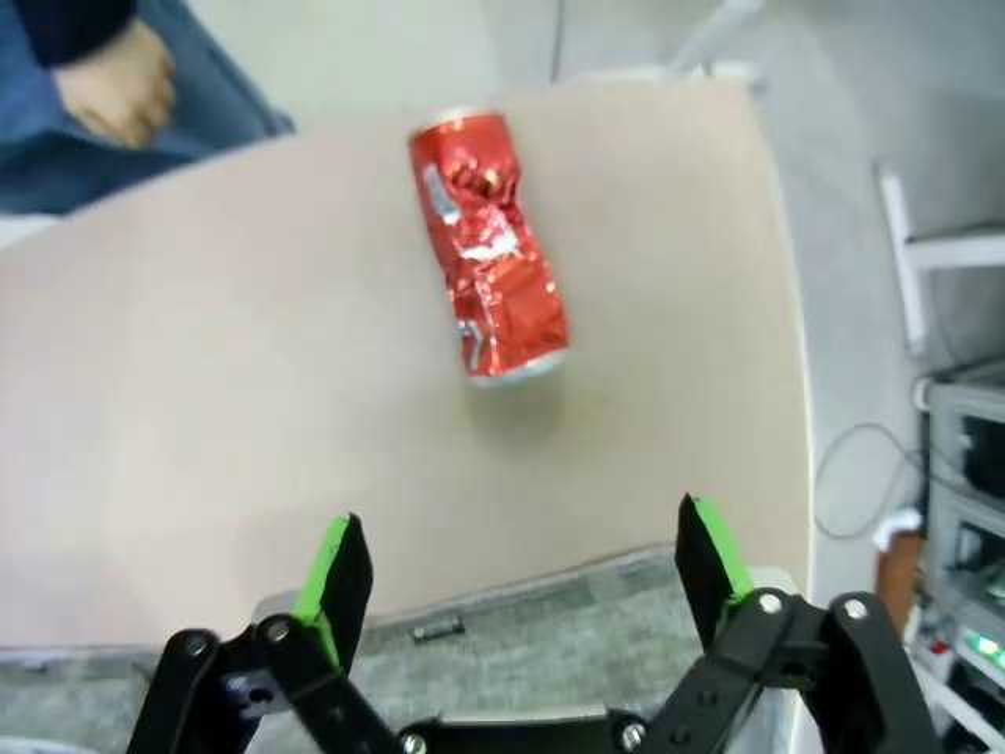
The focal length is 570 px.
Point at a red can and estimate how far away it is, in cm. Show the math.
Position in the image: (486, 267)
Edges: (453, 116), (524, 374)
Size in the image = √((524 - 453)² + (374 - 116)²) = 268 px
Actual size ≈ 12.4 cm
Depth = focal length · actual size / size in the image = 570 · 12.4 / 268 = 26.4 cm
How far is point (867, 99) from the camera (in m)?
1.144
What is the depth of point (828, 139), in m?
1.155
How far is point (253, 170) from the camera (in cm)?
28.6
